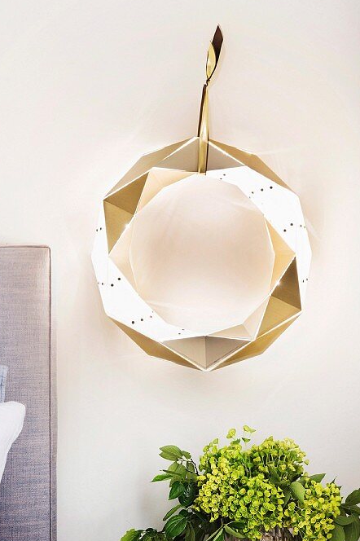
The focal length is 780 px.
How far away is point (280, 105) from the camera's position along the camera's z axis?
221 centimetres

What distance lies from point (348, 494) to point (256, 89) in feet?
3.77

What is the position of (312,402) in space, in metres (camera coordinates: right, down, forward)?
(0.37, 0.37, 2.17)

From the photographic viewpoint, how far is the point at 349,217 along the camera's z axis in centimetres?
220

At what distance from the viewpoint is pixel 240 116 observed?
7.24 feet

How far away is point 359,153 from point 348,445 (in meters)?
0.81

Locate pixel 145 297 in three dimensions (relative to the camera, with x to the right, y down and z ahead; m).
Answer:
(-0.09, 0.07, 2.13)

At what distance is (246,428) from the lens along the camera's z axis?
199 cm

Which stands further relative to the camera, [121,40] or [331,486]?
[121,40]

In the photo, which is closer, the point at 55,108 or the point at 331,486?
the point at 331,486

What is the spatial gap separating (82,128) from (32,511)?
106cm

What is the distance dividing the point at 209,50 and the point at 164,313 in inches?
27.8

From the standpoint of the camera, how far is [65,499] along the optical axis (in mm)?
2158

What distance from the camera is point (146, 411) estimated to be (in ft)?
7.13

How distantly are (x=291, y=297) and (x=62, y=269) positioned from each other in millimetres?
642

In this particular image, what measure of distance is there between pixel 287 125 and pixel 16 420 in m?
1.09

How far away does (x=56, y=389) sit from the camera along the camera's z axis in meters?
2.16

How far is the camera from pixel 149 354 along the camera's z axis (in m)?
2.11

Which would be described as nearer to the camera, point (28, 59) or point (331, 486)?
point (331, 486)

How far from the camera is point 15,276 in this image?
6.88 ft

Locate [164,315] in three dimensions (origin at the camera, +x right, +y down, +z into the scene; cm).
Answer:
(-4, 12, 213)
